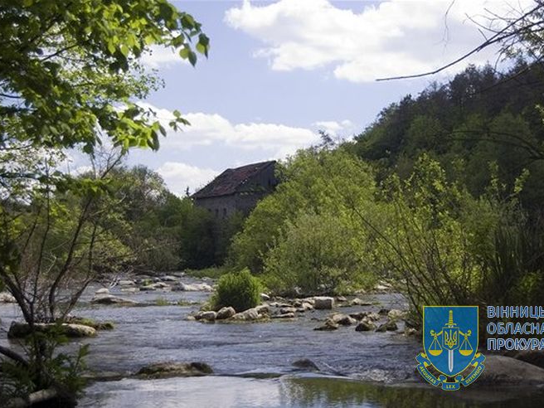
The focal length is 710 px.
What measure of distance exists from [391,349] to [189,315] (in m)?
10.7

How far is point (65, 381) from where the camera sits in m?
8.56

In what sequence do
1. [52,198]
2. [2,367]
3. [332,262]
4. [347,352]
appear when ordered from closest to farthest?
[2,367] < [52,198] < [347,352] < [332,262]

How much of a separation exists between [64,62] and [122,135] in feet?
27.2

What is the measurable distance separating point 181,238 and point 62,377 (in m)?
59.3

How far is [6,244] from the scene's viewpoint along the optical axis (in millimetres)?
7900

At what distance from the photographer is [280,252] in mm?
32592

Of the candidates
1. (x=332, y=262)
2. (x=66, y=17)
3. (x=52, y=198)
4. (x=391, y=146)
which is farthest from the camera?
(x=391, y=146)

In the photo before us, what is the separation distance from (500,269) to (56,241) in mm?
10497

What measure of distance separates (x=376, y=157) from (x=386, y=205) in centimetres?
5286

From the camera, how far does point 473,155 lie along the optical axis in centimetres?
4304

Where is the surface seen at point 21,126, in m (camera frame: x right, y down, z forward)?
(-2.53, -0.78, 7.21)

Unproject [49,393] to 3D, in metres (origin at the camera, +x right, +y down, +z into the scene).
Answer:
(-2.57, 2.19, 8.26)

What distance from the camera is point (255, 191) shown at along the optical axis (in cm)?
7042

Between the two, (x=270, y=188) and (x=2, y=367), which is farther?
(x=270, y=188)

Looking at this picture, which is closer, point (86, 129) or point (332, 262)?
point (86, 129)

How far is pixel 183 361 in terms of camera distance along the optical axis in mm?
12494

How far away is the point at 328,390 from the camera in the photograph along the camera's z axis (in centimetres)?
980

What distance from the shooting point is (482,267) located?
46.8 ft

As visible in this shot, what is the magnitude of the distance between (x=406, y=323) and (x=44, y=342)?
961 cm

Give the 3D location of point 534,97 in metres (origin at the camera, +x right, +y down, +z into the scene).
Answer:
(2.21, -0.90, 5.95)

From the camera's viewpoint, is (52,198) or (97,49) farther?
(52,198)

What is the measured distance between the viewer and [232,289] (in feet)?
80.0
